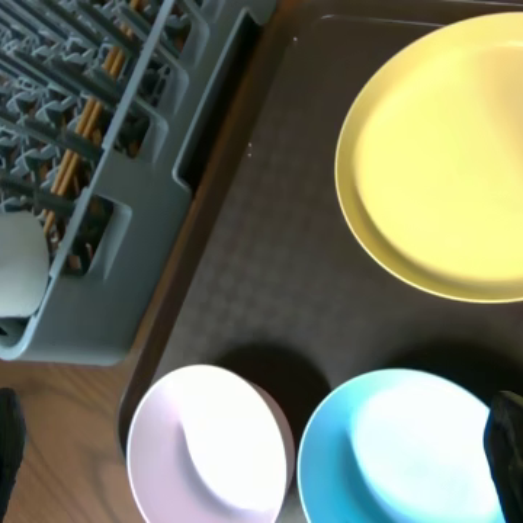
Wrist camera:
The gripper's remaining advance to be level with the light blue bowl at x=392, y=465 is 14.3 cm.
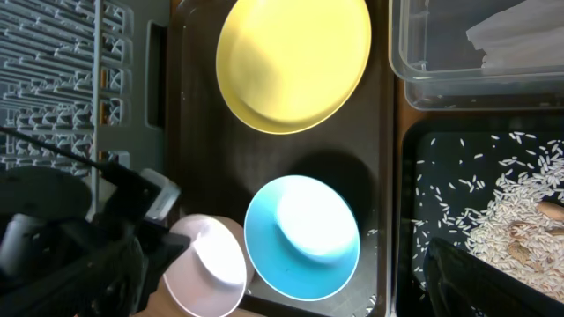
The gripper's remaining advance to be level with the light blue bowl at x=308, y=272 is 15.6 cm.
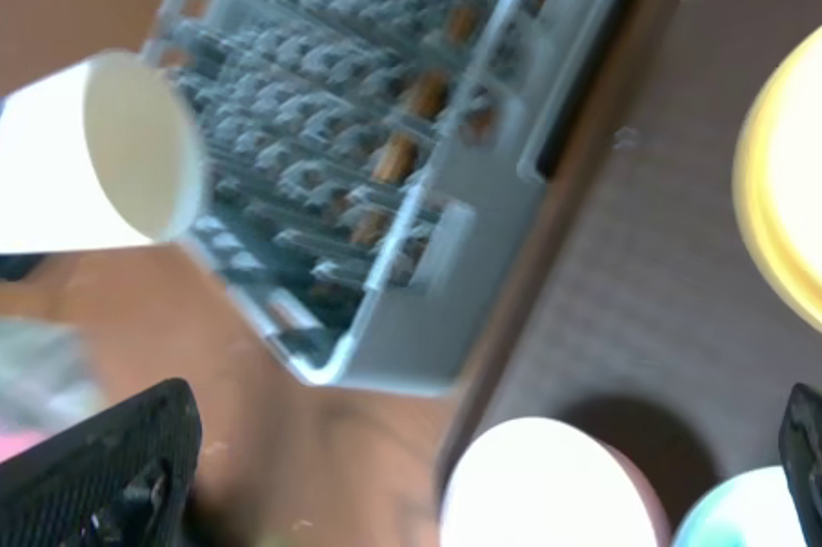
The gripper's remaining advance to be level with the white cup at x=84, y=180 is 13.1 cm.
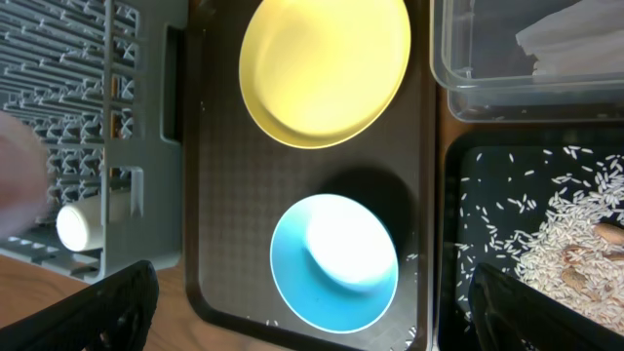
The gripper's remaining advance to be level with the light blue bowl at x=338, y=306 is 15.0 cm.
